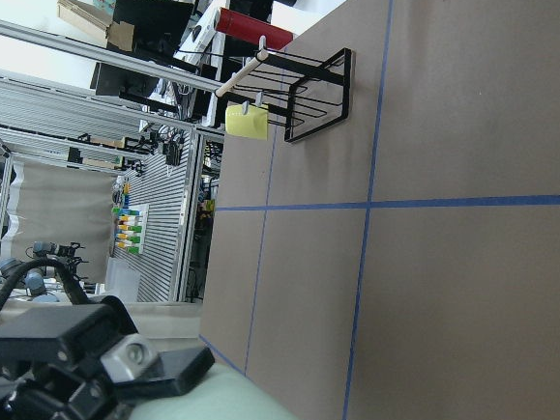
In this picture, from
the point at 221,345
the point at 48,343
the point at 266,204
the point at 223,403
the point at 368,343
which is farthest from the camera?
the point at 221,345

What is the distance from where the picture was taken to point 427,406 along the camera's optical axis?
0.543 metres

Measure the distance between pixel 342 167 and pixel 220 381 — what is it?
65.2cm

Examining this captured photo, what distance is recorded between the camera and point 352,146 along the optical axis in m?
0.774

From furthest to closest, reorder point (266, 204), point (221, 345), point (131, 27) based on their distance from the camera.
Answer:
1. point (131, 27)
2. point (221, 345)
3. point (266, 204)

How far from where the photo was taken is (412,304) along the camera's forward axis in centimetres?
59.2

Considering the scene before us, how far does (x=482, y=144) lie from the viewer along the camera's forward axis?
0.526 meters

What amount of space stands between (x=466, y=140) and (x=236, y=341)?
796 mm

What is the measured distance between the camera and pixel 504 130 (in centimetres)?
50.0

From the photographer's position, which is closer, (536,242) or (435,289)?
(536,242)

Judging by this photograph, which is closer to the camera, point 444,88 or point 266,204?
point 444,88

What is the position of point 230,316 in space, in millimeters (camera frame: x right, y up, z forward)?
(-132, -286, 1196)

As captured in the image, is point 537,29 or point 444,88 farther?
point 444,88

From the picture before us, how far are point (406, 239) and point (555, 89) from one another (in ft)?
0.846

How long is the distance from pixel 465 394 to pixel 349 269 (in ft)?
0.905

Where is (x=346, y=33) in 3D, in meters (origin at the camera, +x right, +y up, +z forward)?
(0.126, 0.333, 0.843)

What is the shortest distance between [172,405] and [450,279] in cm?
45.3

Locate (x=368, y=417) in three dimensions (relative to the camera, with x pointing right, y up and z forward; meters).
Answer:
(0.129, -0.302, 0.640)

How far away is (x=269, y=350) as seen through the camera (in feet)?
3.152

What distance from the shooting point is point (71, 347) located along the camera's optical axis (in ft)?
0.598

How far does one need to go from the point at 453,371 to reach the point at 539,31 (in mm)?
392

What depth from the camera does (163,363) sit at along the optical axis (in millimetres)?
182

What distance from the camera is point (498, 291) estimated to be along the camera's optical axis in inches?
18.83
